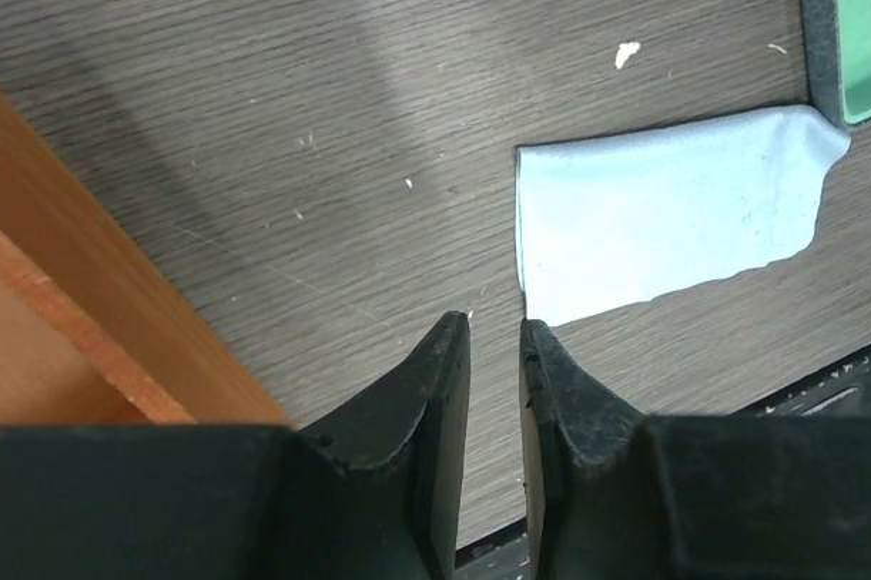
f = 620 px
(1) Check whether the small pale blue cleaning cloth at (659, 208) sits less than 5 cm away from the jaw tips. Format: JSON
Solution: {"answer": false}
